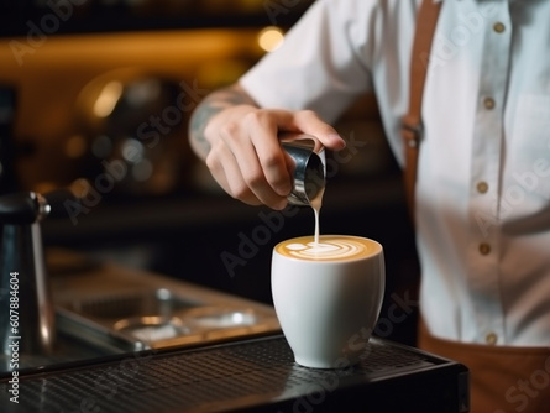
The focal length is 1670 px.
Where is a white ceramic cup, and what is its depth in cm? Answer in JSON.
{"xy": [328, 297], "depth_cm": 130.7}
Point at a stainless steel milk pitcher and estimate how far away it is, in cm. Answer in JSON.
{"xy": [304, 168], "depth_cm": 134.8}
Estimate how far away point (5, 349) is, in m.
1.490
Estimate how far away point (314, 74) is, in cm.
175.7
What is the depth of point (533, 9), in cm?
162.1
